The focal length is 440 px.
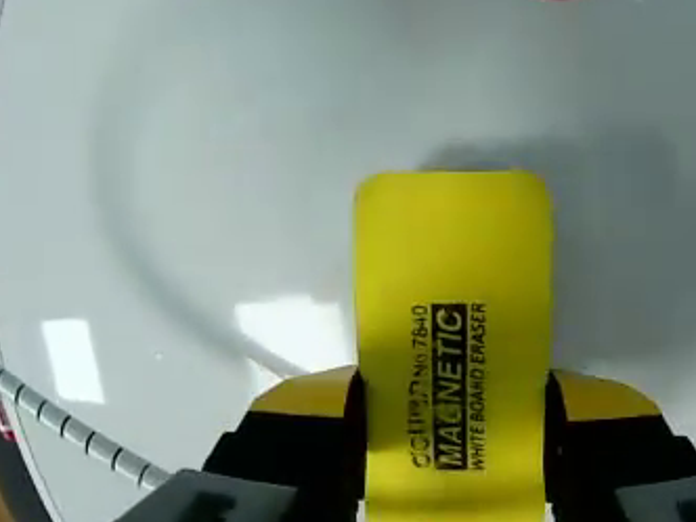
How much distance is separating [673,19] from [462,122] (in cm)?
9.3

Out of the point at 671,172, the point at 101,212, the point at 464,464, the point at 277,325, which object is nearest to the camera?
the point at 464,464

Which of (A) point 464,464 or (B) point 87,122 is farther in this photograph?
(B) point 87,122

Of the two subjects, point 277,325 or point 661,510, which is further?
point 277,325

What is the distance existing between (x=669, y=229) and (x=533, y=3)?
0.310 feet

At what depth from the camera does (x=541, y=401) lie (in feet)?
0.288

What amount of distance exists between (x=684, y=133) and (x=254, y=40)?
16.4cm

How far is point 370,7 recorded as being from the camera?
0.141 metres

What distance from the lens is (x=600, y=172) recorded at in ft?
0.410

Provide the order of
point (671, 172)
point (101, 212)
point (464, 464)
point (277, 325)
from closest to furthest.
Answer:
point (464, 464) → point (671, 172) → point (277, 325) → point (101, 212)

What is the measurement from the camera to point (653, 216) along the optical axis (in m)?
0.121

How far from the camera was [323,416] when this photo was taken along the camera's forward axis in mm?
86

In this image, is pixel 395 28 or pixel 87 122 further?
pixel 87 122

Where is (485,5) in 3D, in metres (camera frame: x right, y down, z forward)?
(0.045, -0.089, 0.130)

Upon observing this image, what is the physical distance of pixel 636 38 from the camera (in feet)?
0.382

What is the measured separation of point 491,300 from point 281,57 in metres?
0.117

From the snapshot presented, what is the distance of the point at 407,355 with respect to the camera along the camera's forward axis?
0.311 feet

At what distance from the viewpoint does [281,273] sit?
0.513ft

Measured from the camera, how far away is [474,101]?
13.4cm

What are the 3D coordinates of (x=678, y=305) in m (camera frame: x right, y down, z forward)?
(0.111, 0.020, 0.121)

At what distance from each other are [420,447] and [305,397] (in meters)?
0.028

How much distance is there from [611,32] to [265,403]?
0.513 ft

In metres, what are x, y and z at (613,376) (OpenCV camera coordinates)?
(0.088, 0.044, 0.129)
